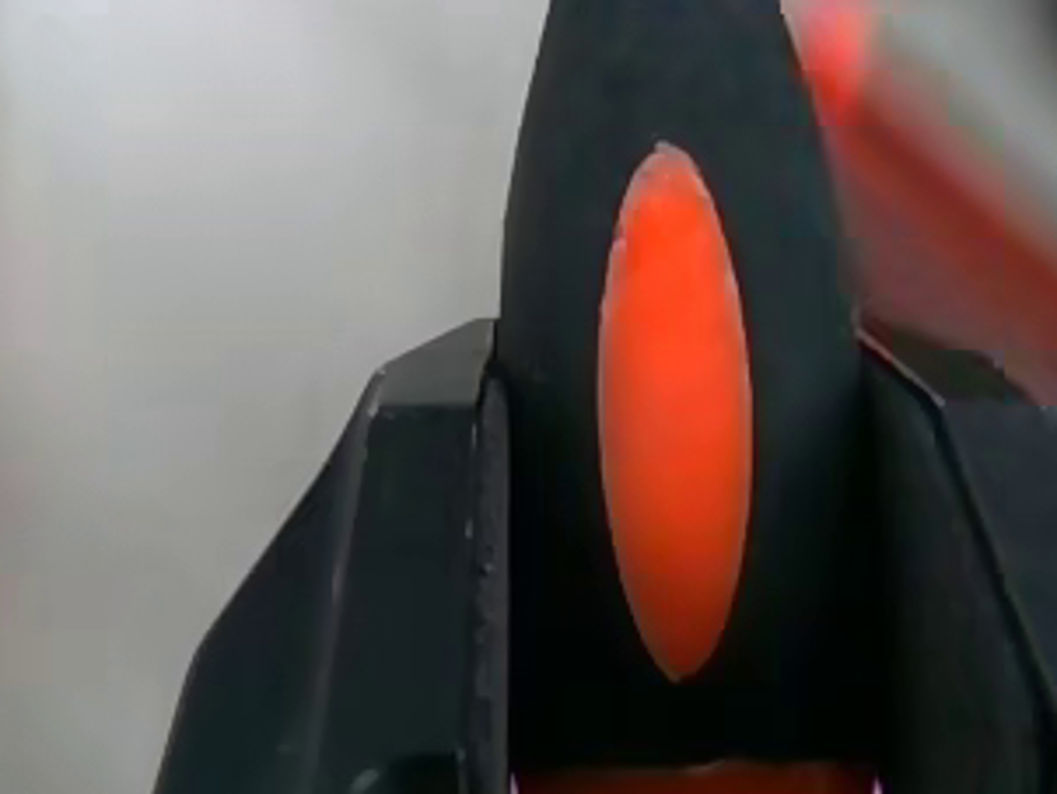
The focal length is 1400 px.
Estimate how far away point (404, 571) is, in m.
0.06
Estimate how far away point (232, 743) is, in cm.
6.0
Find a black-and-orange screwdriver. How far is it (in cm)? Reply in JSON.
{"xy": [677, 348], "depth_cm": 7.6}
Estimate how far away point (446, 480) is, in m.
0.07
